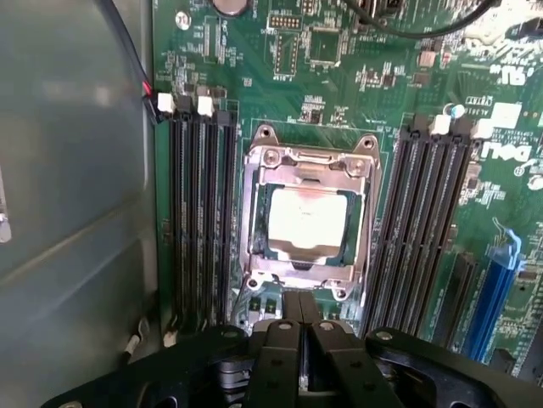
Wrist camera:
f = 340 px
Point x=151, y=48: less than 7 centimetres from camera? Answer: no
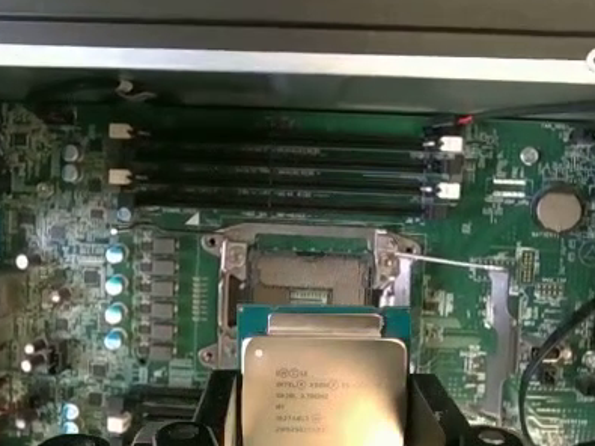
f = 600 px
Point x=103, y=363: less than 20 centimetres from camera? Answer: no
